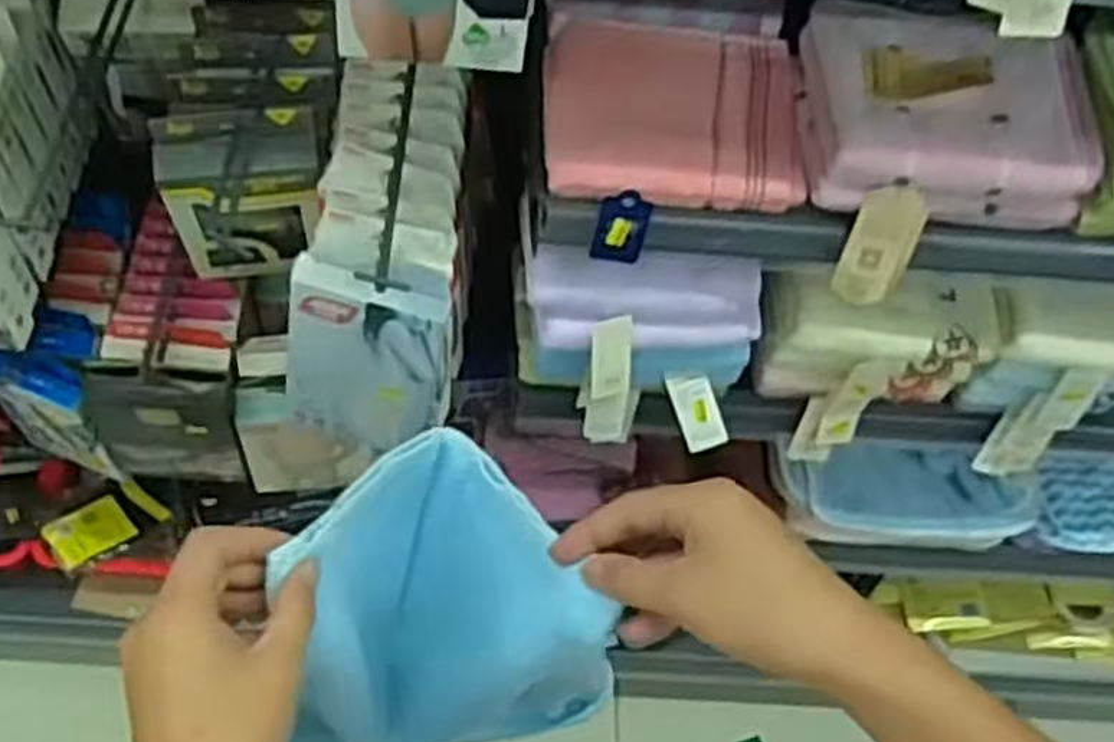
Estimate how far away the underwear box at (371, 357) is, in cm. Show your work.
Edges: (366, 279), (366, 463)
Real size ≈ 15.4 cm
Size in pixels = 463 - 279 = 184 px
Focal length ≈ 1050 px
Depth = focal length · real size / size in pixels = 1050 · 15.4 / 184 = 87.9 cm
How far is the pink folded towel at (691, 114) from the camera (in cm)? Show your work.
Edges: (543, 114), (799, 116)
Real size ≈ 19.7 cm
Size in pixels = √((799 - 543)² + (116 - 114)²) = 256 px
Depth = focal length · real size / size in pixels = 1050 · 19.7 / 256 = 80.8 cm
